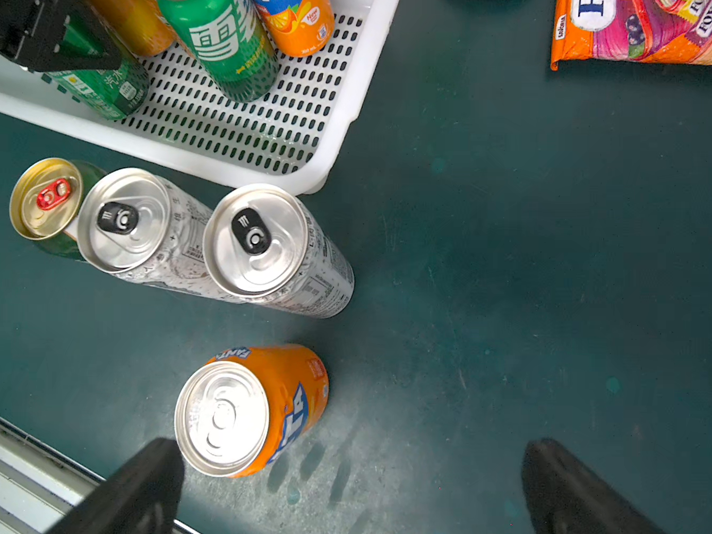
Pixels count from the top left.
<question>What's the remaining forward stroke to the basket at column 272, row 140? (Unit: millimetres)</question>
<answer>303 millimetres</answer>
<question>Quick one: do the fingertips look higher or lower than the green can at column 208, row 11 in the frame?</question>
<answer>lower</answer>
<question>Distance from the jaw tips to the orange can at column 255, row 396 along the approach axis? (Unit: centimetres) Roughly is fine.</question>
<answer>8 centimetres</answer>
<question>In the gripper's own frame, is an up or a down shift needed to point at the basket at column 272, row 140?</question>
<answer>up</answer>
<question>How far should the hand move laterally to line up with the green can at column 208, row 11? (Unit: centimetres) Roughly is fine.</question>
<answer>left 10 centimetres</answer>
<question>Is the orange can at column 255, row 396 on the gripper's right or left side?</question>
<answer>left</answer>
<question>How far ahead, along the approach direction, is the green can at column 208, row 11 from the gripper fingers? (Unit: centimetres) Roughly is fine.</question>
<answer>25 centimetres</answer>
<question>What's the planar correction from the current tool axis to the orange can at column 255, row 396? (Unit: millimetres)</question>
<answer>left 49 millimetres, down 59 millimetres</answer>
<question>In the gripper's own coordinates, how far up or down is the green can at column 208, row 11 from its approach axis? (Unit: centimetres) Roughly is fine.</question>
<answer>up 12 centimetres</answer>
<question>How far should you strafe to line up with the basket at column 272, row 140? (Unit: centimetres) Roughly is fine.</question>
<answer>left 7 centimetres</answer>
